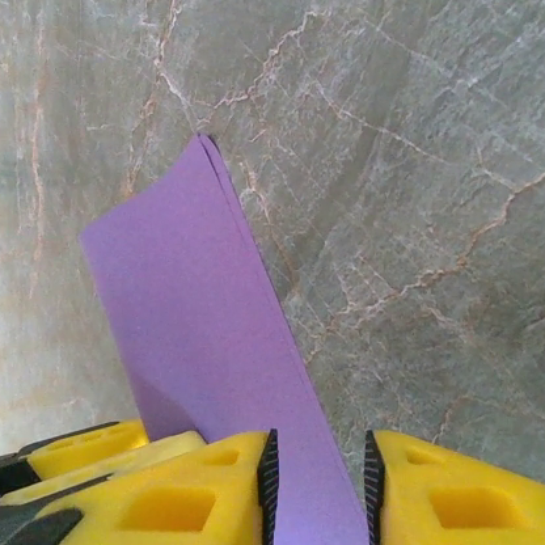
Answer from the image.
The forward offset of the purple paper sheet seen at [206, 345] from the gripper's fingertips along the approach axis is 8.2 centimeters.
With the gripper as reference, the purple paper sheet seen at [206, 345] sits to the left.
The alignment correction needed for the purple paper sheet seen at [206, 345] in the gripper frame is 4.1 centimeters left and 3.3 centimeters down.
